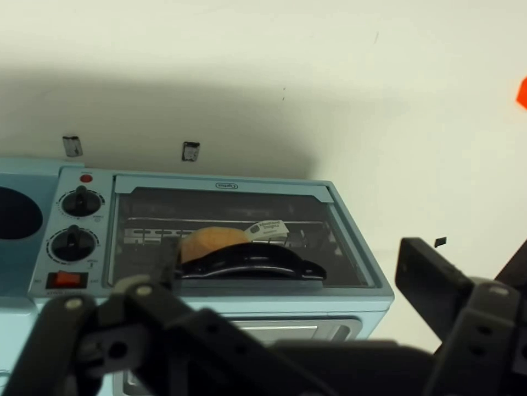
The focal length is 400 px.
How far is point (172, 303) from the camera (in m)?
0.111
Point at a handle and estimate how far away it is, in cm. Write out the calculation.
Pixel: (245, 260)
Edge pixels: (191, 260), (311, 261)
Size in pixels = sqrt((311 - 191)**2 + (261 - 260)**2) = 120 px
True size ~ 10.6 cm
Distance from the camera = focal length * true size / size in pixels = 400 * 10.6 / 120 = 35.3 cm
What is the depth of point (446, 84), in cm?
45.3
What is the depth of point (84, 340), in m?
0.100
